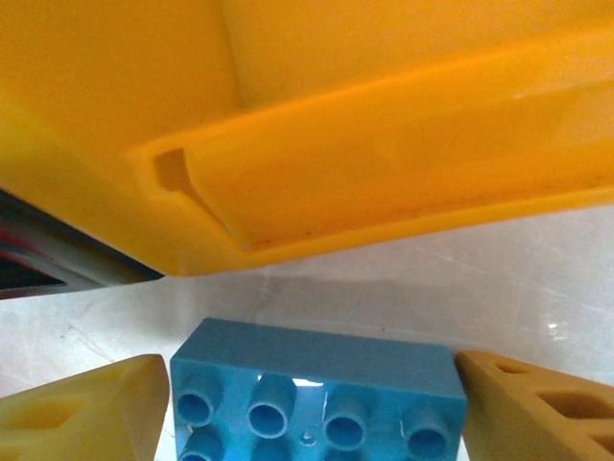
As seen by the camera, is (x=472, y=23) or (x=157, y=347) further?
(x=157, y=347)

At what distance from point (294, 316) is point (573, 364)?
0.067 meters

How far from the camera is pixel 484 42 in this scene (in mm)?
72

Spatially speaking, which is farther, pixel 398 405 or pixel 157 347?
pixel 157 347

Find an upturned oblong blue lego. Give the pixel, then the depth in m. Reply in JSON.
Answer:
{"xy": [312, 389], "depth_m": 0.081}

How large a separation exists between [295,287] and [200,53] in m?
0.056

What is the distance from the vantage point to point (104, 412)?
6.6cm

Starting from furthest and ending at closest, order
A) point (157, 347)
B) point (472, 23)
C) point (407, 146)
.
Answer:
1. point (157, 347)
2. point (472, 23)
3. point (407, 146)

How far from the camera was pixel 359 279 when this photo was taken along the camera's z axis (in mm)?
91

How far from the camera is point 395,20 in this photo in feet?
0.239

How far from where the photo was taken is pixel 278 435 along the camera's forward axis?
3.07 inches

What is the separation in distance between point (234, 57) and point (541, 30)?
59 millimetres

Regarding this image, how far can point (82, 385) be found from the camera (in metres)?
0.074

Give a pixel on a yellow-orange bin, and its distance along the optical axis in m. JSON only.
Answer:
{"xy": [317, 125], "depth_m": 0.039}

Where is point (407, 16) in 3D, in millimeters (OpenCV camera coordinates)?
(20, -42, 72)

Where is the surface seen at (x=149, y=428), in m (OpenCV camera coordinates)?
(-0.034, 0.044, 0.083)

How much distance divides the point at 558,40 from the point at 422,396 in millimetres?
67

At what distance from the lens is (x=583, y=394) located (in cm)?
6.9

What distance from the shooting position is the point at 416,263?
88 mm
